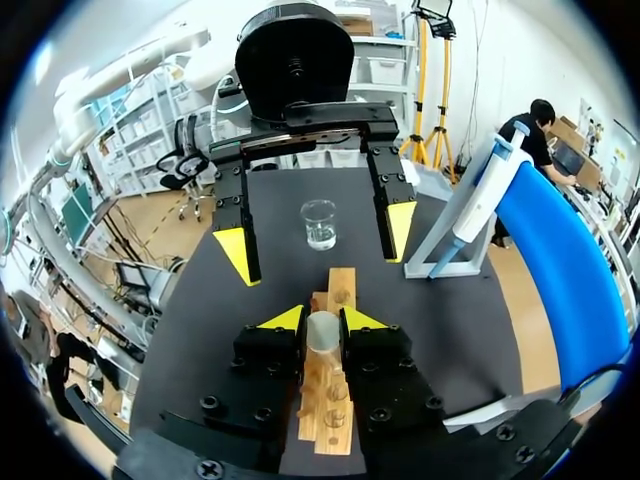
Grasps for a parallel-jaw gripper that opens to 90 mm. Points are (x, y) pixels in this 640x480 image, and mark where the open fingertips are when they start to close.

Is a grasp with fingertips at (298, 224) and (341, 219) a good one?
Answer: Yes

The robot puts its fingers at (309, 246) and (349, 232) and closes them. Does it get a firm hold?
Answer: No

